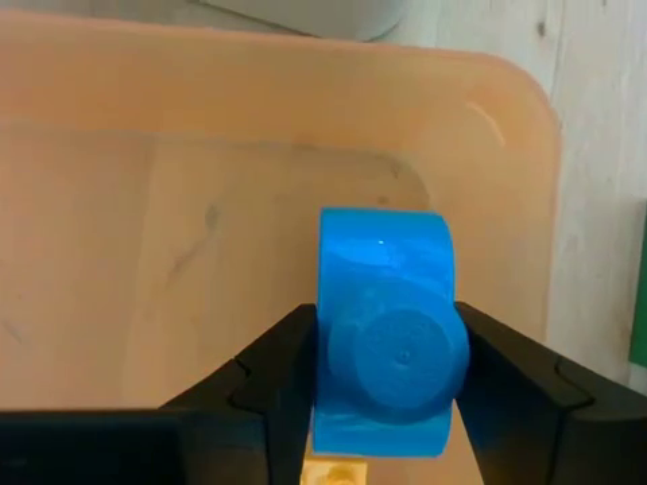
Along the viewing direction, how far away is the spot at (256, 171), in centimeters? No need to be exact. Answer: 15 centimeters
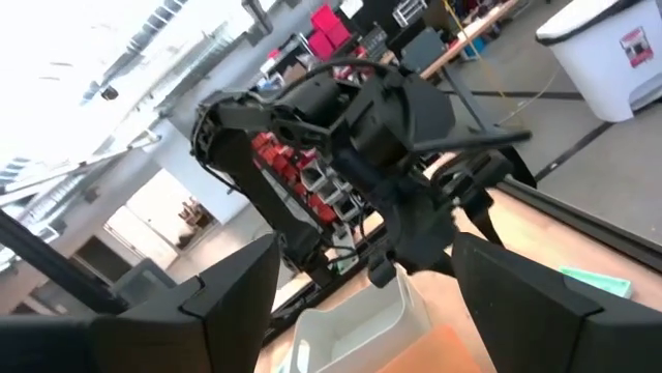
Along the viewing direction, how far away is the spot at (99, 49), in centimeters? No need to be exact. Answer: 353 centimeters
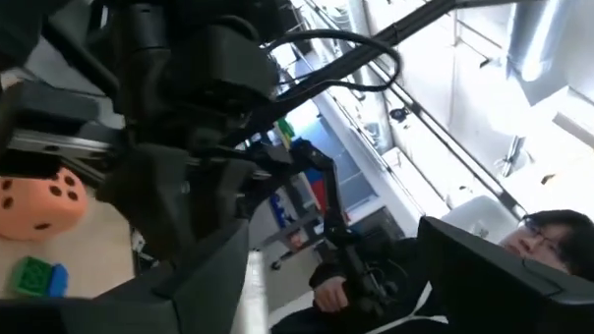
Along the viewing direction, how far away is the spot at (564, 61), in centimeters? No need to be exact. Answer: 230 centimeters
